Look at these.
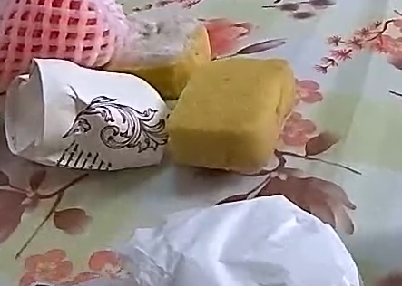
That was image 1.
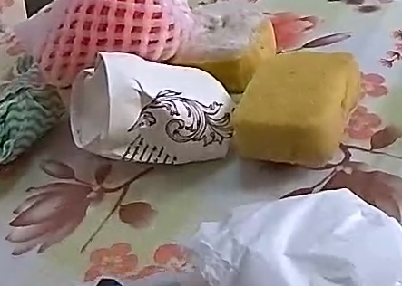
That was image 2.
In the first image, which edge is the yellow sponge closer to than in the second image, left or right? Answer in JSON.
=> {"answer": "left"}
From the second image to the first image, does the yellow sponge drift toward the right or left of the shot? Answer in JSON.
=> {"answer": "left"}
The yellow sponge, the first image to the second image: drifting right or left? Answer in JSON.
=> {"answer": "right"}
